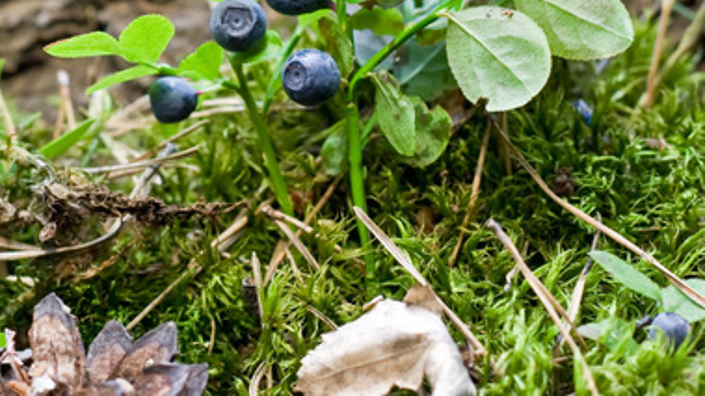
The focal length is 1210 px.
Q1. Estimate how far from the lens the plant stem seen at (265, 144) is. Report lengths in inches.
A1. About 5.5 inches

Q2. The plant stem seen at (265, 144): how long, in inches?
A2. About 0.7 inches

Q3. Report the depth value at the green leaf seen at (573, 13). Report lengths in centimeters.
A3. About 12.9 centimeters

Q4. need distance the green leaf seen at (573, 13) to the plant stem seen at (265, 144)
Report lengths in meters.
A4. About 0.038 meters

